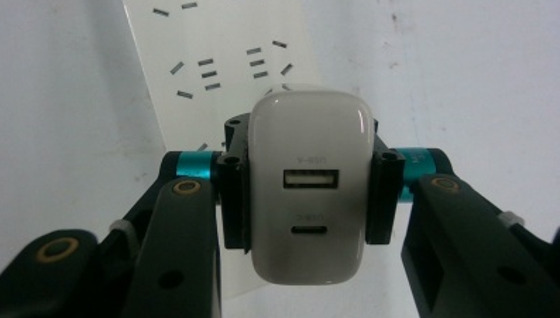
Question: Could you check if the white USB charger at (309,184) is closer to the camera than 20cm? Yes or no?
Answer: yes

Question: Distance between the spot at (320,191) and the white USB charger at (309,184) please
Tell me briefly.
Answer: The distance is about 0.4cm.

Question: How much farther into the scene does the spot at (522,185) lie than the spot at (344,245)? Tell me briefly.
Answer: That's about 14.1cm.

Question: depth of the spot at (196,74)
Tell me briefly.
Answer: The camera is 15.1cm from the spot at (196,74).

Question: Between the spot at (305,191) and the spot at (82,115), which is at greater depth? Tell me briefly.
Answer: Farther: the spot at (82,115)

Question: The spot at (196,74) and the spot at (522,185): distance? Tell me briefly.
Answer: Looks like 23.9cm.

